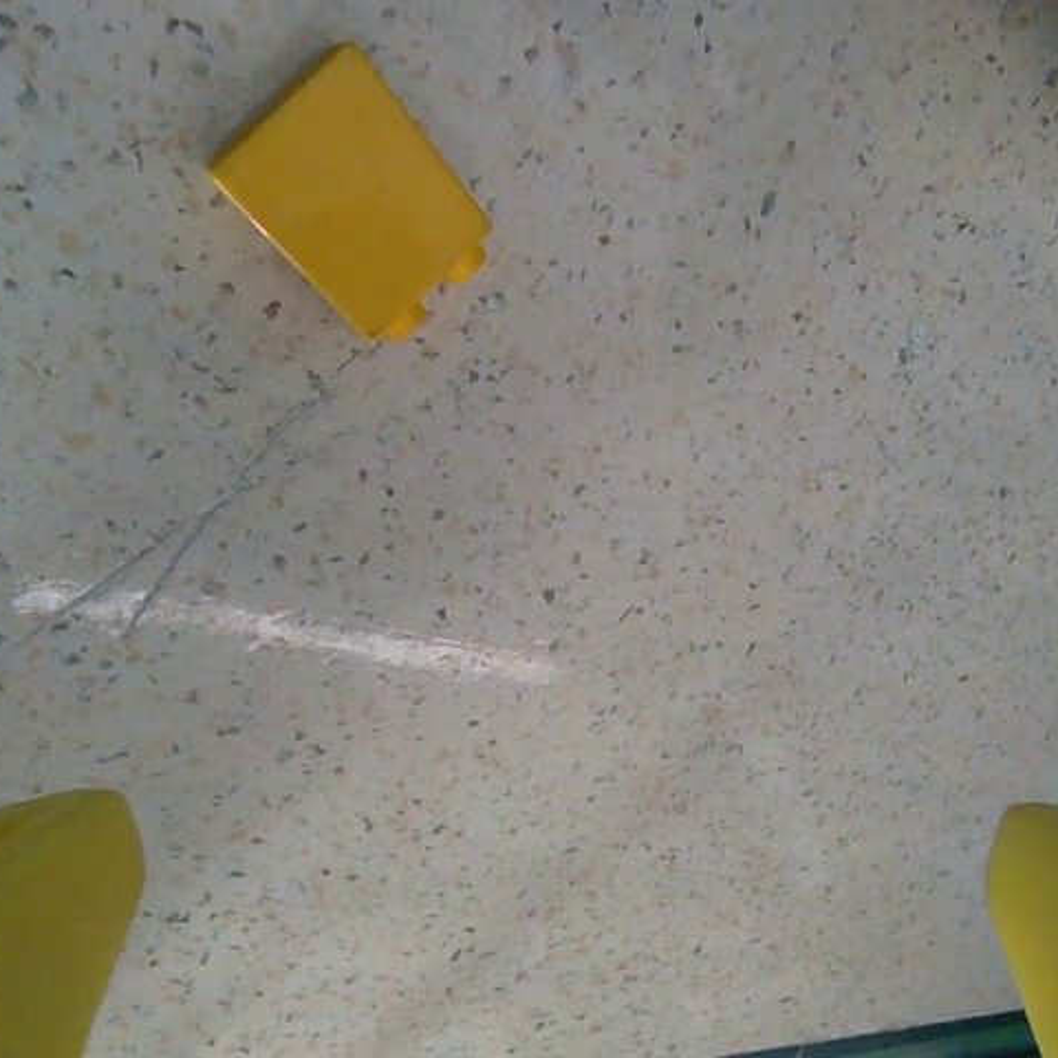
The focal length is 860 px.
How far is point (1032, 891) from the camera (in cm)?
8.5
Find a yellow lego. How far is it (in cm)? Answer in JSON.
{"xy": [336, 175], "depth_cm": 14.2}
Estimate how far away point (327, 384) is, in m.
0.171
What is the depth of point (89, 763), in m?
0.186
